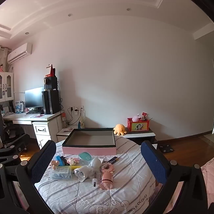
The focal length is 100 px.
Q1. Is the yellow plush at [120, 129] farther from the camera than the teal-lidded container at [85, 156]?
A: Yes
B: No
A1. A

Q2. what is distance of the striped quilt at [93, 194] to the camera
A: 0.23 m
B: 0.33 m
A2. A

Q3. Estimate the camera's range to the pink bottle at [106, 178].
A: 0.38 m
B: 0.54 m
C: 0.27 m
A3. C

Q4. How far is the surface at [123, 175] from where the picture was taken?
A: 0.51 m
B: 0.82 m
C: 1.32 m
D: 0.31 m
A4. D

Q5. the surface at [97, 182] or the surface at [40, 66] nearer to camera
A: the surface at [97, 182]
B: the surface at [40, 66]
A5. A

Q6. Distance of the surface at [27, 115] from the lens?
A: 1.32 m
B: 5.21 m
C: 2.62 m
D: 0.66 m
A6. A

Q7. Report the point-to-point distance between the yellow plush at [120, 129] and the pink bottle at [106, 178].
A: 1.86 m
B: 1.12 m
A7. B

